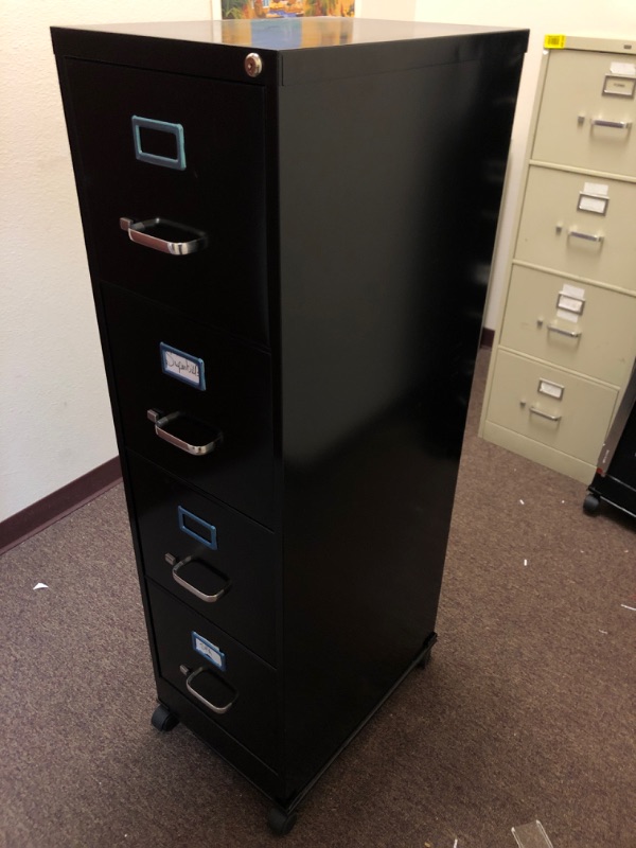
Sanity check: how long is the second drawer of black cabinet at pixel (193,402) really? [meters] Digits only.
=> 0.43
length the blue label holder at pixel (159,128) please
[meters] Digits only.
=> 0.09
What depth does the camera see the second drawer of black cabinet at pixel (193,402) at? [meters] Digits only.
=> 1.52
